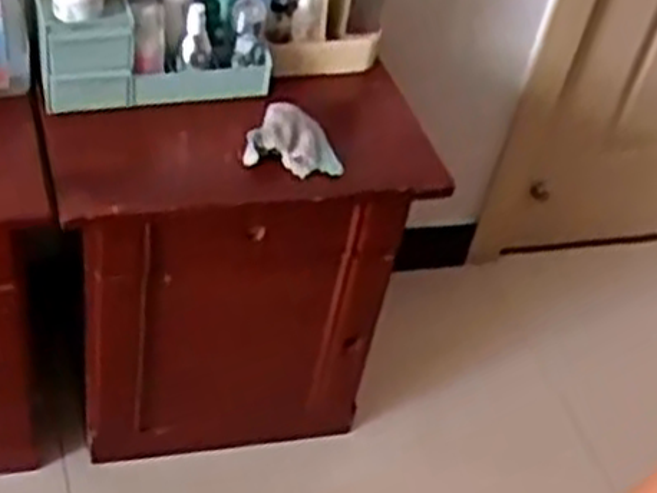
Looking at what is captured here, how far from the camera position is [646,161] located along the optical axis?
1.78m

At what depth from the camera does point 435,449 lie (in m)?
1.52

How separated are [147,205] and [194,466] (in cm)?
46.6

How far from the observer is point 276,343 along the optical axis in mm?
1315

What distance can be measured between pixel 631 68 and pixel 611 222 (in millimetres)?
301

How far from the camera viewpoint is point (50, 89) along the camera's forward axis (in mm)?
1173

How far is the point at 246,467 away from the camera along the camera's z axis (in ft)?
4.73

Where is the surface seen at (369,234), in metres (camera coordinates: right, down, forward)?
(0.046, -0.013, 1.224)

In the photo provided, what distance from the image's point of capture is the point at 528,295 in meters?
1.87

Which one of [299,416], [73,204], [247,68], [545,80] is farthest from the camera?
[545,80]

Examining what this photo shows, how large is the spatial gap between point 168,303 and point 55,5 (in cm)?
36.6

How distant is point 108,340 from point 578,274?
96.5 cm

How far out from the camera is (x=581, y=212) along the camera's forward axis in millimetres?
1802

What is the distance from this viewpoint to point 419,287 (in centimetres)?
175.9

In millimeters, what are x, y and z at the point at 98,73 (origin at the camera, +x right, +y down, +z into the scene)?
(-268, -201, 1177)

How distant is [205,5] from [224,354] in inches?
16.97

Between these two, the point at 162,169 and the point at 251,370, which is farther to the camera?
the point at 251,370

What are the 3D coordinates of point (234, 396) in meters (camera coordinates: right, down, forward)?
(-0.126, 0.202, 1.349)

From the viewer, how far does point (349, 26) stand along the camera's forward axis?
1297mm

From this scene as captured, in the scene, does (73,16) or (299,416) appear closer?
(73,16)

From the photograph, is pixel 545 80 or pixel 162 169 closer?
pixel 162 169

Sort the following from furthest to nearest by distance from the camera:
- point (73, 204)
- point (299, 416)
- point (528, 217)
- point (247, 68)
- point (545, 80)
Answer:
1. point (528, 217)
2. point (545, 80)
3. point (299, 416)
4. point (247, 68)
5. point (73, 204)

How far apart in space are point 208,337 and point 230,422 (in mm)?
168
